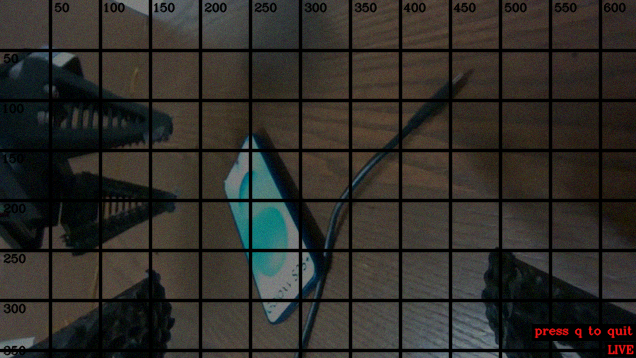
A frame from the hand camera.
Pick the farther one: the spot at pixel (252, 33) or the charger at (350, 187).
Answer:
spot at pixel (252, 33)
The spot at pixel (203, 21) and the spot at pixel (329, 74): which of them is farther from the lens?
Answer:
spot at pixel (203, 21)
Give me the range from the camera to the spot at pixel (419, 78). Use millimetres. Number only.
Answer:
190
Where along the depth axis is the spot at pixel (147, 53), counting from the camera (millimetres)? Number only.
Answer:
754
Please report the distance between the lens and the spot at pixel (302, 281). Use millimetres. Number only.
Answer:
222
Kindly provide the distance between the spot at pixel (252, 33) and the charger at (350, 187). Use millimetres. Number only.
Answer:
244
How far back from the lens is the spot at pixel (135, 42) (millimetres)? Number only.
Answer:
807
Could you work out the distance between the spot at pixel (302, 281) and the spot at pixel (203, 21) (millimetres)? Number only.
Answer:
443
